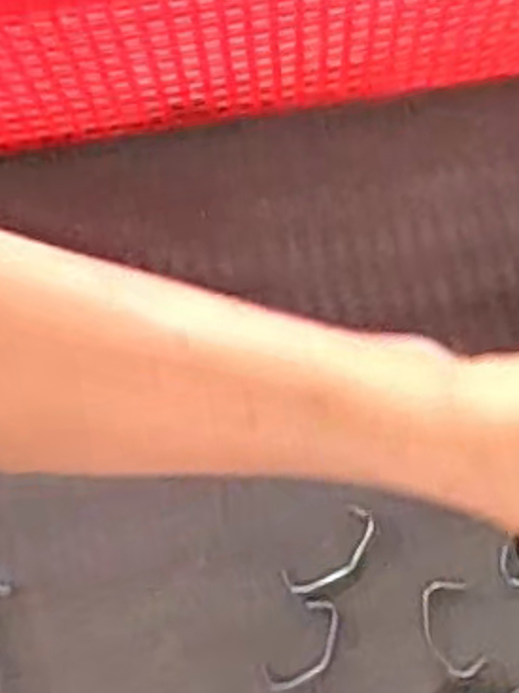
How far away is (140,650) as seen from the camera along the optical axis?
37.6 cm

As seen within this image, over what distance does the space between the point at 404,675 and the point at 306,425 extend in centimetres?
12.3

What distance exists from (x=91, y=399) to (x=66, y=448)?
0.071 ft

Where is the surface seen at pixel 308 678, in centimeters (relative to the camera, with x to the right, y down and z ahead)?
(1.7, 11.6, 36.4)

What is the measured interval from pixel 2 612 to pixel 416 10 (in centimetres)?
25.9

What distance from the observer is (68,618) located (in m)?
0.381

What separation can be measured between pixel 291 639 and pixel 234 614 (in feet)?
0.072

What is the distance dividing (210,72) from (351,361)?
15.9cm

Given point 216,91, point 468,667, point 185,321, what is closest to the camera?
point 185,321

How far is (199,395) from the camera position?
28.8 cm

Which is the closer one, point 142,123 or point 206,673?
point 206,673

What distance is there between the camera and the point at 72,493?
0.394 metres

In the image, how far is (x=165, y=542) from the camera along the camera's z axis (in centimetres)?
38.4

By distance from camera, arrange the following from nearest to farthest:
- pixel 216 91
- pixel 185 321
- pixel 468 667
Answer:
pixel 185 321 → pixel 468 667 → pixel 216 91

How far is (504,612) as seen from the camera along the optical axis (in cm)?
36.7

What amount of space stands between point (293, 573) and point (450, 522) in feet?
0.197

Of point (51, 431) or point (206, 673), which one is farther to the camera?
point (206, 673)

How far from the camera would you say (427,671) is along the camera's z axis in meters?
0.361

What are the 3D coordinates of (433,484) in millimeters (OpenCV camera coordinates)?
(48, 38, 292)

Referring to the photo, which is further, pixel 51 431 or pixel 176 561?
pixel 176 561

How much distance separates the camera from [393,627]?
368 mm

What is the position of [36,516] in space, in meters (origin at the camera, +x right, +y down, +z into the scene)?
(-0.080, 0.062, 0.393)

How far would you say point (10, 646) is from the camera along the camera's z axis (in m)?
0.381
